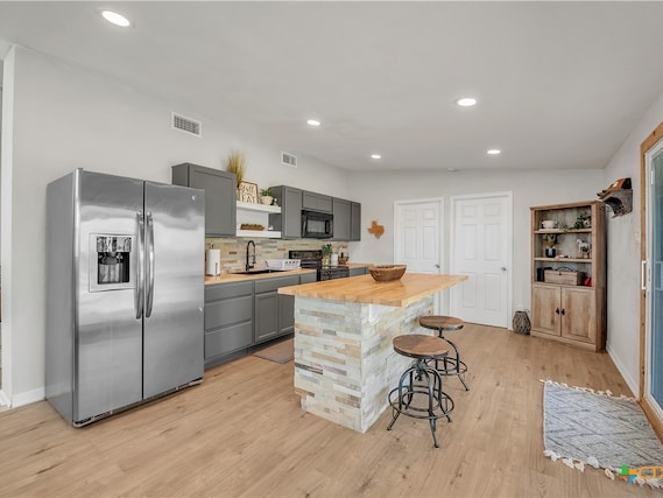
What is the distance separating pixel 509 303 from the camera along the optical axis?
4994 millimetres

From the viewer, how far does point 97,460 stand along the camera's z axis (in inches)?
79.2

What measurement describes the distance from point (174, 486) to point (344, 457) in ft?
3.06

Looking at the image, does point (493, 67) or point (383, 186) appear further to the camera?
point (383, 186)

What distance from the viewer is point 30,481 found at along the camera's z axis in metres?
1.84

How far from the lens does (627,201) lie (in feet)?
9.82

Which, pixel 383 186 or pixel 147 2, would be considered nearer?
pixel 147 2

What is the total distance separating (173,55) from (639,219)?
13.1 feet

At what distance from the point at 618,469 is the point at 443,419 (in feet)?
3.29

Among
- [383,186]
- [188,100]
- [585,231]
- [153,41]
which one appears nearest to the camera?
[153,41]

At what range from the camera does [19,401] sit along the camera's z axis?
104 inches

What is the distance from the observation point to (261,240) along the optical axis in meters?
4.73

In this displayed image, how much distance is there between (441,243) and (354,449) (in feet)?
13.6

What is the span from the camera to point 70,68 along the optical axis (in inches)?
113

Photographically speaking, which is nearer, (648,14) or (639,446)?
(648,14)

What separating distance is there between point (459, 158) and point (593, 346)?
2885 millimetres

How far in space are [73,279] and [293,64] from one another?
2.16 metres

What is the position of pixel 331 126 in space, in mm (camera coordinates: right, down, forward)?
(6, -1366, 3677)

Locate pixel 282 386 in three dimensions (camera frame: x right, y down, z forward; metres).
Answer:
(-0.44, 1.24, 2.98)

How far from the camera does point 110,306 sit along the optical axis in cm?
247

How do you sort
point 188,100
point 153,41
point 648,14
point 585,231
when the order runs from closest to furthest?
1. point 648,14
2. point 153,41
3. point 188,100
4. point 585,231

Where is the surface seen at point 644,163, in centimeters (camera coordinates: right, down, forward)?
(249, -68, 252)

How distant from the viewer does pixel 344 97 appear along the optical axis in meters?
2.86
